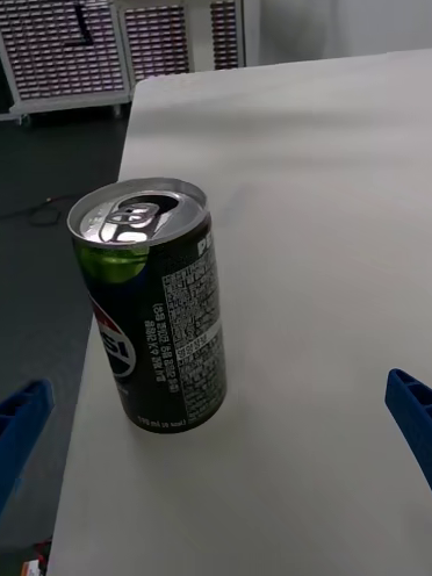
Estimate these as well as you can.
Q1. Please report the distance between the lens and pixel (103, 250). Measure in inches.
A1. 5.9

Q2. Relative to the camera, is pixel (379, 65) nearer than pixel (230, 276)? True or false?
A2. false

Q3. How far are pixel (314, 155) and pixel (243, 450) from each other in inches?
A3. 13.3

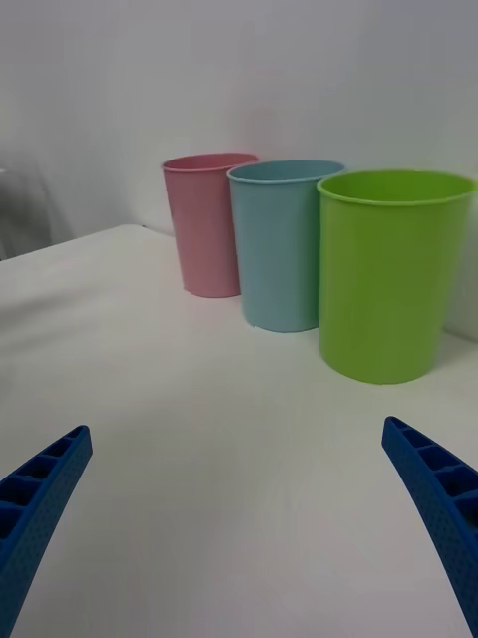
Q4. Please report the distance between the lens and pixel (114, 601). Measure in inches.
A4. 11.4

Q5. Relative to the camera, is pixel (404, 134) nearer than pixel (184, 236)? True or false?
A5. true

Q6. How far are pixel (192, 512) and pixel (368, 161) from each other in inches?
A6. 19.7

